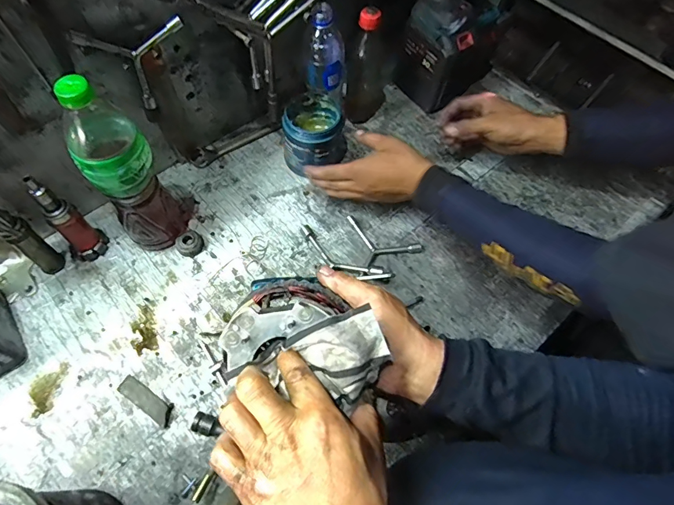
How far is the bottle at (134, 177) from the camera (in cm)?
51.4
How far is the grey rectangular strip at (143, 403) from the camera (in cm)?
51.7
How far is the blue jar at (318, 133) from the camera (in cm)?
66.4
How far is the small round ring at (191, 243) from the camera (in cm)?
61.1
